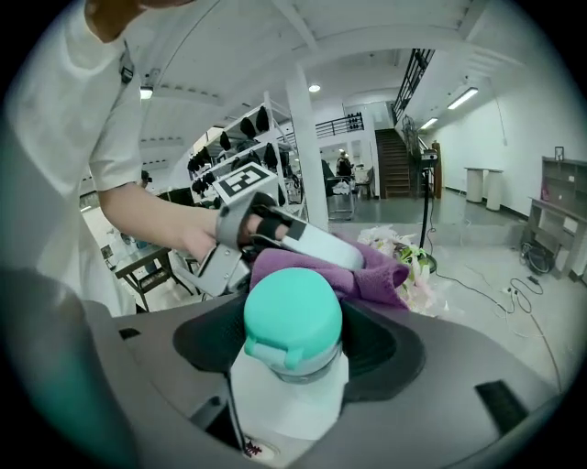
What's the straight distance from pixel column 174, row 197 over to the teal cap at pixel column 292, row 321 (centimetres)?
240.0 cm
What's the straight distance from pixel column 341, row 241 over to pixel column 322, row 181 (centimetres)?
182.5 cm
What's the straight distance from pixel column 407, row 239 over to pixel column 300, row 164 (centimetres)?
181.5 cm
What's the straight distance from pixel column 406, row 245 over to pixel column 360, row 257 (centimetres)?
14.7 cm
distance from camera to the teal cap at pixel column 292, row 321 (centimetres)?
6.6 cm
